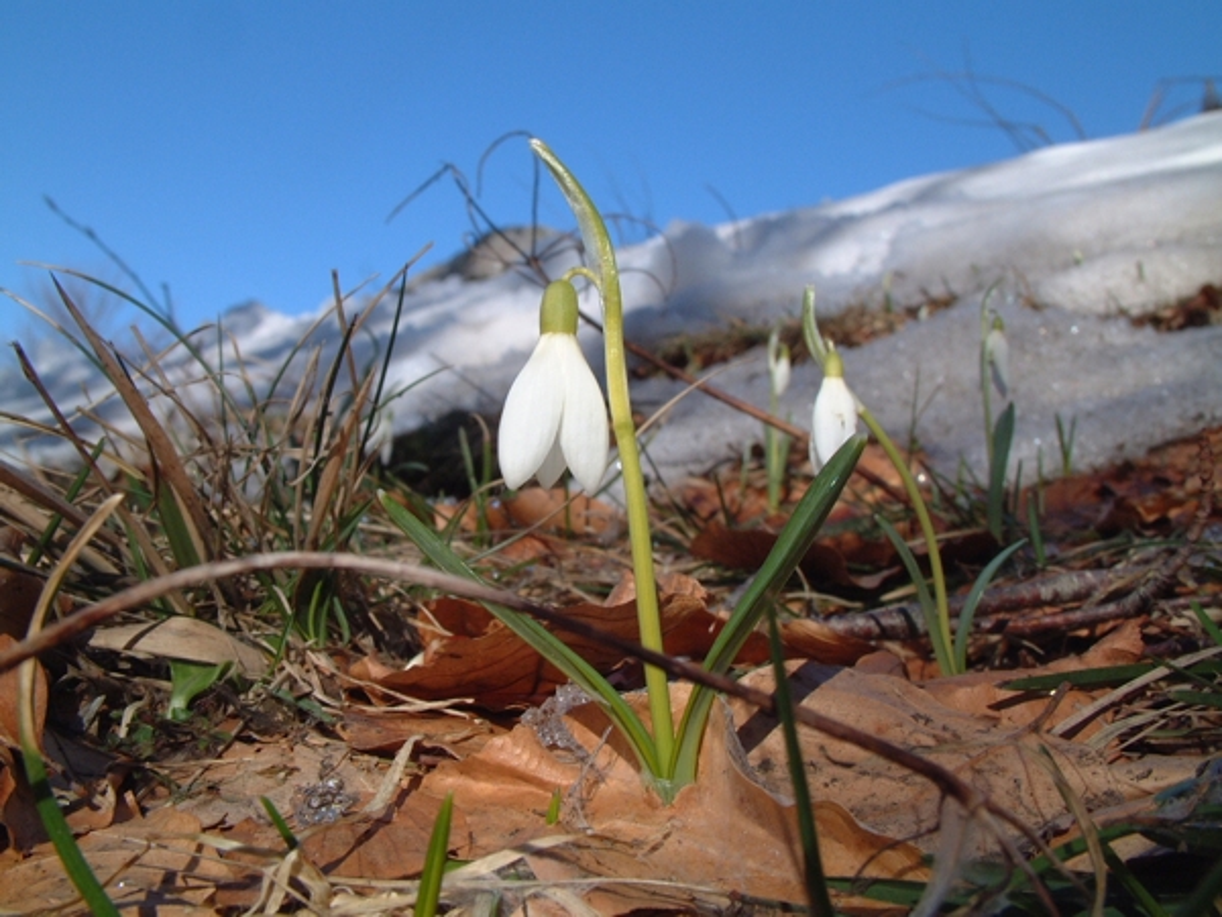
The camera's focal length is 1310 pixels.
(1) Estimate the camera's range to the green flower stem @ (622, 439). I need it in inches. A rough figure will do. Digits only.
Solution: 6
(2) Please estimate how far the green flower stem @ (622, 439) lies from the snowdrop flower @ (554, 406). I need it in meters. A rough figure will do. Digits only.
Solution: 0.01
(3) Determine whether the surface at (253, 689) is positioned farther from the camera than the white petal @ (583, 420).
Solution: yes
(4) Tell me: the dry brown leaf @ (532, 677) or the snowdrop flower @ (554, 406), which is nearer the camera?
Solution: snowdrop flower
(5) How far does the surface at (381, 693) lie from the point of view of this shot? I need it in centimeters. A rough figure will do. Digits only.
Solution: 20
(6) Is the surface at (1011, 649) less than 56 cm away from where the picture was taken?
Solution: yes
